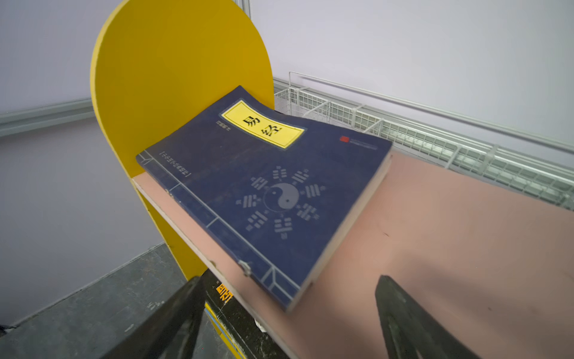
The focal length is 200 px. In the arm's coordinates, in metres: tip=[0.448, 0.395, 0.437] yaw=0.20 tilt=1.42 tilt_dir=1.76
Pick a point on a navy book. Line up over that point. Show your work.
Navy book: pixel (267, 192)
Where the gripper would land: (287, 297)
Offset right in the image: about -0.015 m
Offset up in the image: about 0.063 m
Image right, in the arm's axes = (cos(yaw), sin(yaw)) = (cos(0.20), sin(0.20)) = (0.980, 0.199)
Image up, in the arm's axes = (-sin(yaw), cos(yaw)) = (-0.199, 0.980)
Move = offset right * image right + offset up * image up = -0.015 * (0.980, 0.199) + 0.063 * (-0.199, 0.980) = (-0.027, 0.059) m
Goal = tip + move = (0.448, 0.395) + (-0.027, 0.059) = (0.421, 0.454) m
Length of the move = sqrt((-0.027)^2 + 0.059^2) = 0.065 m
Lined up before the move (within 0.02 m)? 0.065 >= 0.02, so no
